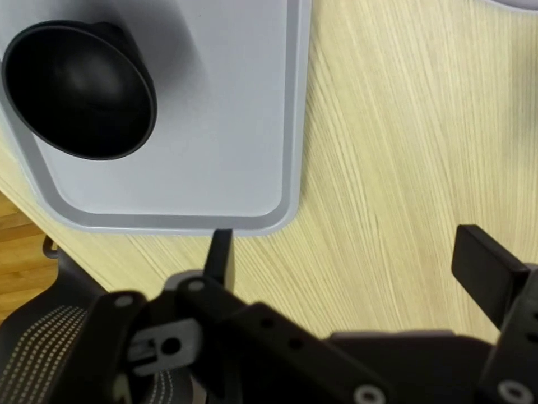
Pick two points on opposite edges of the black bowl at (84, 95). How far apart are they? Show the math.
True span ≈ 12.2 cm
Edges: (5, 90), (154, 90)
Span in the image = 154 - 5 = 149 px
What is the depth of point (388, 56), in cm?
37.3
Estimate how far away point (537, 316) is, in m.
0.09
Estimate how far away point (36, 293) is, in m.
1.84
